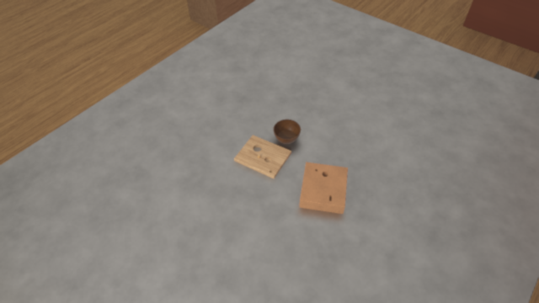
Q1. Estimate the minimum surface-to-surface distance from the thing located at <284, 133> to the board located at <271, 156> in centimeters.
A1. 1.2 cm

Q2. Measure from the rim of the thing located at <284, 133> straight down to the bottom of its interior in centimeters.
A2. 2.7 cm

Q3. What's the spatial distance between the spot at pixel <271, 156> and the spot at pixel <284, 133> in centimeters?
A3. 8.9 cm

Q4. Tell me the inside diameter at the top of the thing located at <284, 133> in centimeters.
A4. 6.5 cm

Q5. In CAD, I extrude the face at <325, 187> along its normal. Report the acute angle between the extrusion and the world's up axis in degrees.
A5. 0°

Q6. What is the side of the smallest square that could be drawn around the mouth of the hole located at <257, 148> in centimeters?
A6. 2.2 cm

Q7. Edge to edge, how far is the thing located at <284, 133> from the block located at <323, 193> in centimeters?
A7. 7.7 cm

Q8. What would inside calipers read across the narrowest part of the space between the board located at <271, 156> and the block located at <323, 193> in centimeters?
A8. 5.2 cm

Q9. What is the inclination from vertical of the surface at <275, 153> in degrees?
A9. 90°

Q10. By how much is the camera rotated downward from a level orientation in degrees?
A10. 51°

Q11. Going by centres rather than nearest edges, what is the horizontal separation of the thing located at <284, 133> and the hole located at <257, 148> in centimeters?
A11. 8.5 cm

